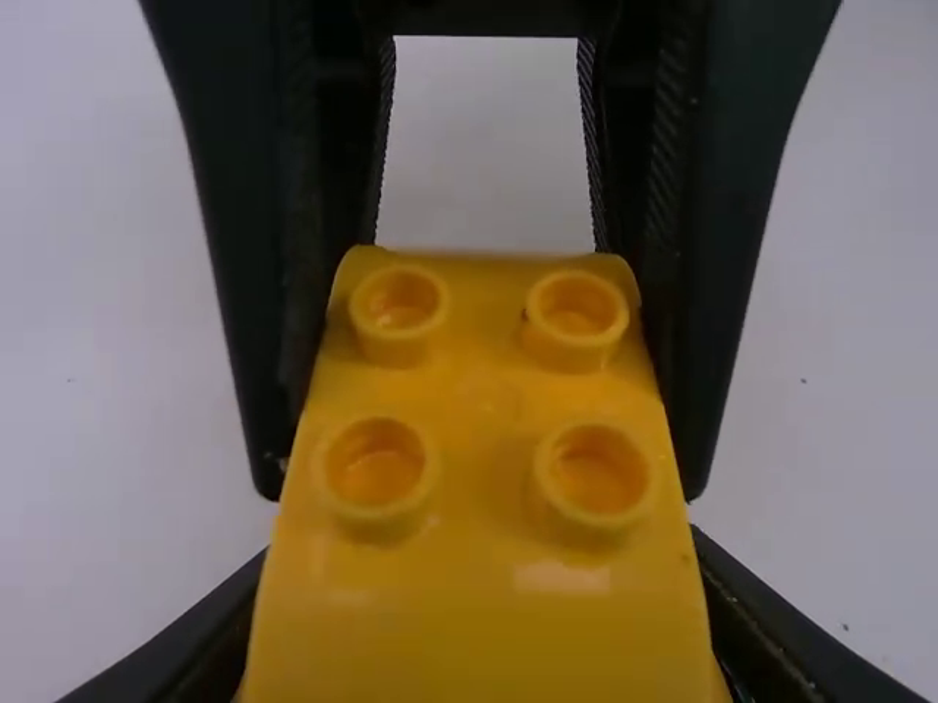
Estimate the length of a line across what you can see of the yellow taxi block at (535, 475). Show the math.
True size ≈ 3.4 cm
Endpoints: (287, 475), (677, 475)
Size in pixels = 677 - 287 = 390 px
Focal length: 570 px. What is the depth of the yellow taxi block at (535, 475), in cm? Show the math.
Depth = focal length * true size / size in pixels = 570 * 3.4 / 390 = 5.0 cm
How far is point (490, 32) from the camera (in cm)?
9.9
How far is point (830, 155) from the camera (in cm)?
17.3
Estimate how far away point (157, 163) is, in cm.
17.8
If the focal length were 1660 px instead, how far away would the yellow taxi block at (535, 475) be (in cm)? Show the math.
Depth = focal length * true size / size in pixels = 1660 * 3.4 / 390 = 14.5 cm
